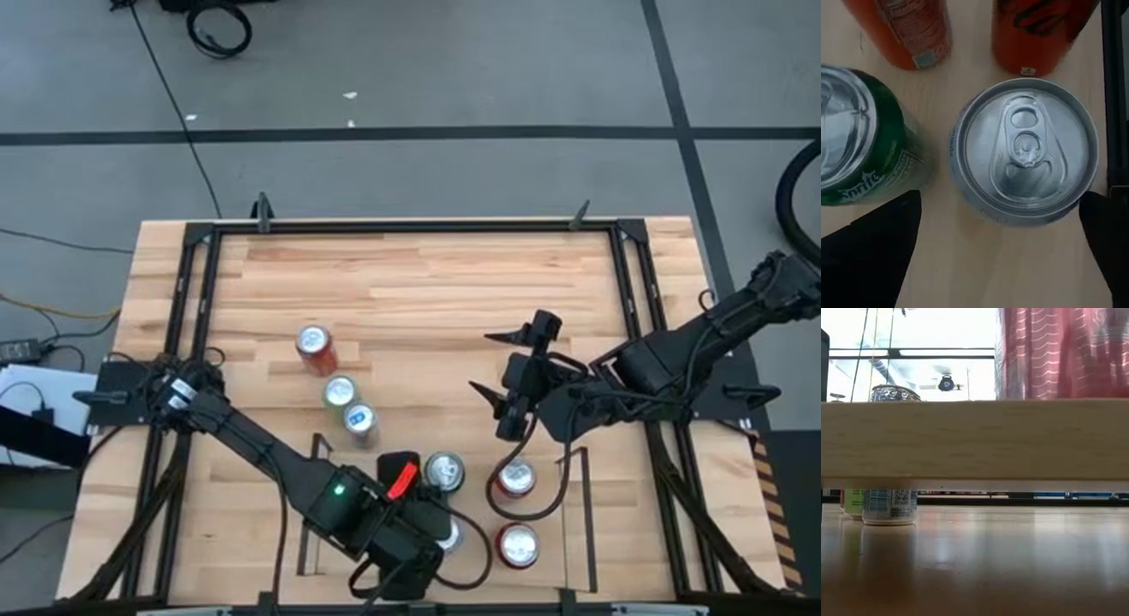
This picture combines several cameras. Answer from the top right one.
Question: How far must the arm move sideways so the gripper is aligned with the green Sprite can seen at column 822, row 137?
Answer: Left: 6.9 centimetres.

